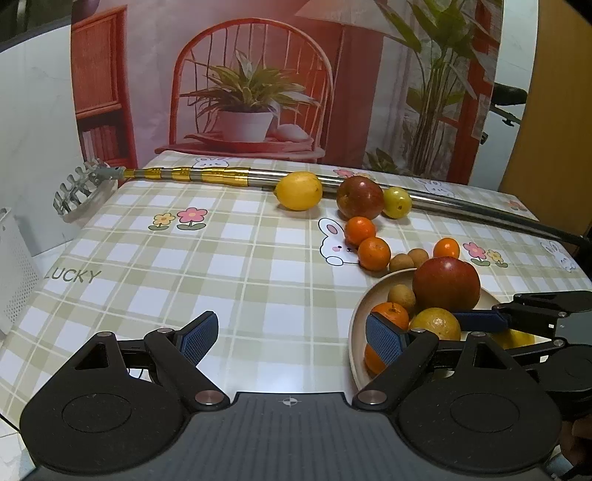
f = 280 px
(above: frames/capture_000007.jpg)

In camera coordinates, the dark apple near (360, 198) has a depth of 34.1 cm.
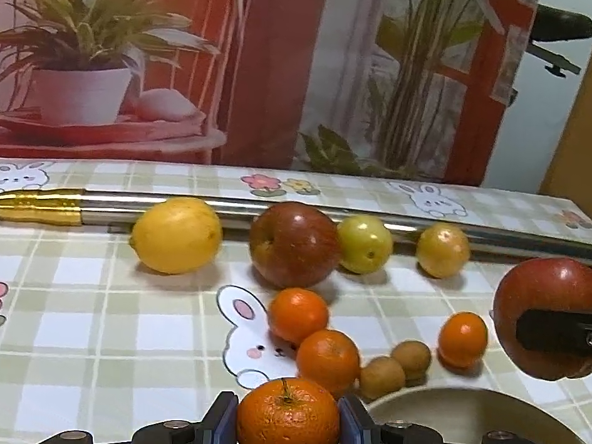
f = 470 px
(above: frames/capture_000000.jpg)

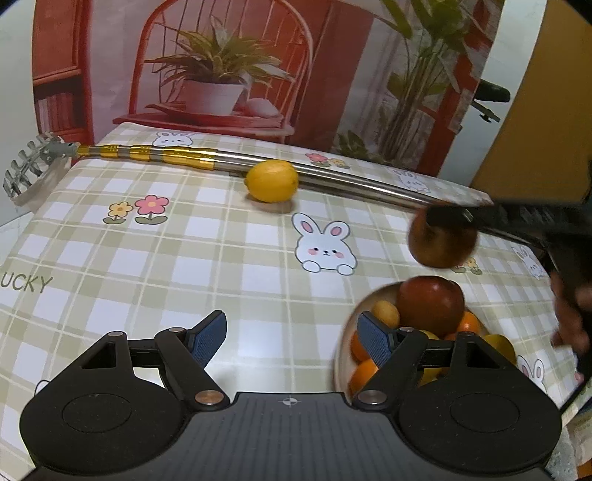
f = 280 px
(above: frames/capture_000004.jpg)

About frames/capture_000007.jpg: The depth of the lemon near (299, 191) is 35.1 cm.
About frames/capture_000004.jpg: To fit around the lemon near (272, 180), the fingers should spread 6.4 cm.
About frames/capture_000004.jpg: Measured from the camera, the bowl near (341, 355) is 19.1 cm away.
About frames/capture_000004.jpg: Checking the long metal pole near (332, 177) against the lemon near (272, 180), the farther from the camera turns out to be the long metal pole.
